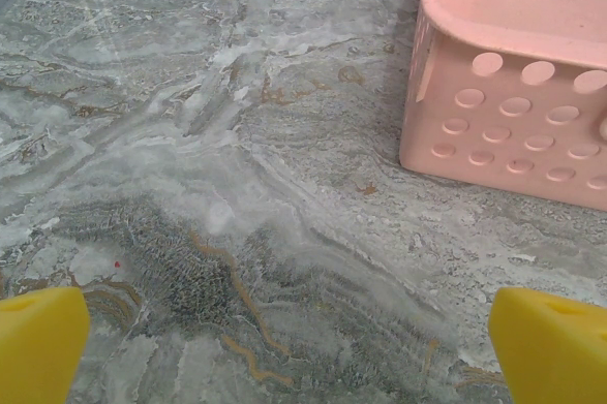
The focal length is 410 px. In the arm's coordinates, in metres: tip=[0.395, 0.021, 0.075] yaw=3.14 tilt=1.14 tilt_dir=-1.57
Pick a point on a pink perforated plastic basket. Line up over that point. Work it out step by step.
Pink perforated plastic basket: at (504, 65)
Where the gripper would land: (289, 369)
Gap right in the image ≈ 0.065 m
Gap up in the image ≈ 0.065 m
Image right, in the arm's axes = (cos(yaw), sin(yaw)) = (cos(3.14), sin(3.14)) = (-1.000, 0.002)
Image up, in the arm's axes = (-sin(yaw), cos(yaw)) = (-0.002, -1.000)
Move = gap right × image right + gap up × image up = 0.065 × (-1.000, 0.002) + 0.065 × (-0.002, -1.000) = (-0.065, -0.065) m
Goal = tip + move = (0.395, 0.021) + (-0.065, -0.065) = (0.330, -0.044) m
Distance to move = √((-0.065)² + (-0.065)²) = 0.092 m
Already lined up (within 0.02 m)? 0.092 ≥ 0.02, so no
